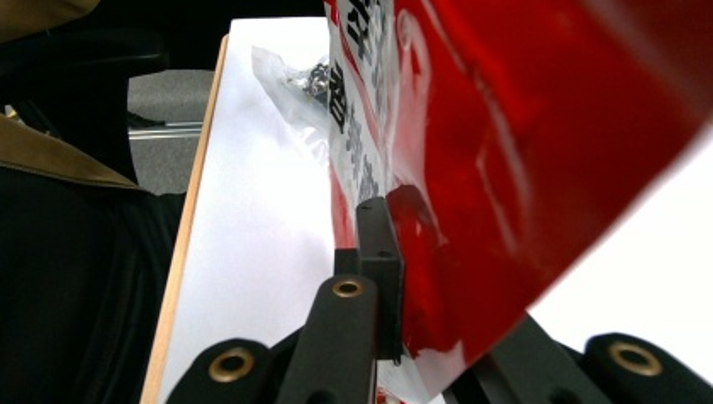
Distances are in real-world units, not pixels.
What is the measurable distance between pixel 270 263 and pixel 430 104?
0.679ft

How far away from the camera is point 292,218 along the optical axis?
0.912ft

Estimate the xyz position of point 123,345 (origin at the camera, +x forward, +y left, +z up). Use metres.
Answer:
(0.256, 0.163, -0.100)

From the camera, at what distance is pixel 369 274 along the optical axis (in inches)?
3.18

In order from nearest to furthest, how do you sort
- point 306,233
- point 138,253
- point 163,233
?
point 306,233
point 138,253
point 163,233

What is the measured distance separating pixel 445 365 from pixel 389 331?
0.70 inches

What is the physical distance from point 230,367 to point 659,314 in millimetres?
282

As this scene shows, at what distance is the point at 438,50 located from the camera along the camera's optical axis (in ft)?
0.201

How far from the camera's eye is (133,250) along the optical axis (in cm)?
31.9

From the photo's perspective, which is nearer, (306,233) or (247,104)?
(306,233)

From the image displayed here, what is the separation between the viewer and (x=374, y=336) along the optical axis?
2.38 inches

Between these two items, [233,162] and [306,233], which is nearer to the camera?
[306,233]

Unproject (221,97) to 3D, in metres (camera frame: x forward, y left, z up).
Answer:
(0.381, 0.140, 0.108)

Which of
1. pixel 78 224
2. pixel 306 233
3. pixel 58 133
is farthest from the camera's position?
pixel 58 133

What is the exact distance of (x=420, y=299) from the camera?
0.076 meters

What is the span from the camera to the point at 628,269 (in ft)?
0.846

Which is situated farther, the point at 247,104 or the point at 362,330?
the point at 247,104

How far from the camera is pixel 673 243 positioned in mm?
275

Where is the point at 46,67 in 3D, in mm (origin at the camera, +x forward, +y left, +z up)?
(374, 316, 138)

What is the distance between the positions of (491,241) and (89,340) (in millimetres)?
292

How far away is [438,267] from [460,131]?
26 mm

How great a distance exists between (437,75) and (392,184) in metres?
0.032

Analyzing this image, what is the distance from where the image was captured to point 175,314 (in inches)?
8.96
